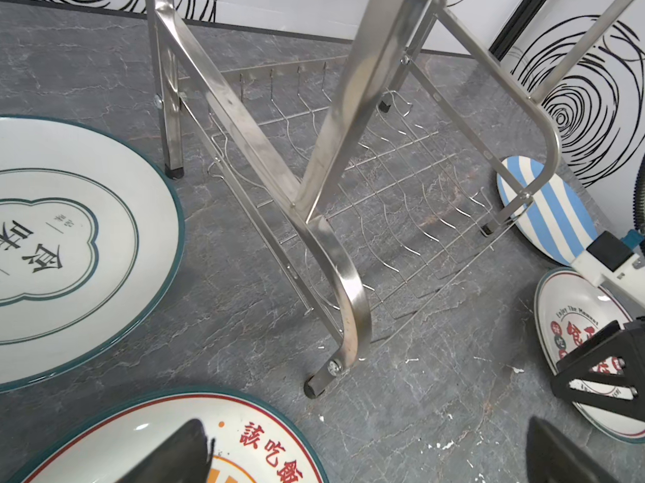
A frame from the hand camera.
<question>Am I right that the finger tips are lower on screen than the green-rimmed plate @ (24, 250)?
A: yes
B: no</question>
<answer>A</answer>
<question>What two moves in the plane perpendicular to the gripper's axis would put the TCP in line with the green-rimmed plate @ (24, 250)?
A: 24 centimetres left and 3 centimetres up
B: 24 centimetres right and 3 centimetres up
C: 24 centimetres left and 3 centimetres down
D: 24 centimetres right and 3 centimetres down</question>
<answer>C</answer>
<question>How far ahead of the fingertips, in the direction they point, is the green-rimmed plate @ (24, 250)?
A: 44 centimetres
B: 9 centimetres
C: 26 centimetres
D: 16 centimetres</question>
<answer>D</answer>
